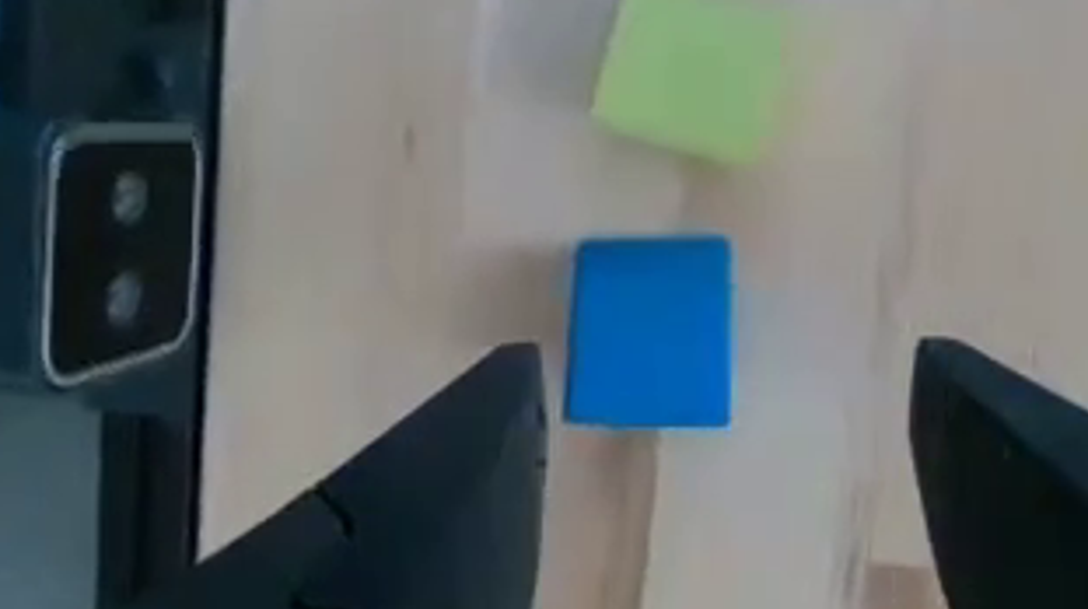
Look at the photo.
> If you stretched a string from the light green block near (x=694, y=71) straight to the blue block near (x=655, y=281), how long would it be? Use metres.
around 0.040 metres
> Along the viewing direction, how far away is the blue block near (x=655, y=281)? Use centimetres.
around 21.2 centimetres
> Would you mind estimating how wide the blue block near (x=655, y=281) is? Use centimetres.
around 2.9 centimetres
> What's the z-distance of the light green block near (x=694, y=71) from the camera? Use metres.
around 0.214 metres
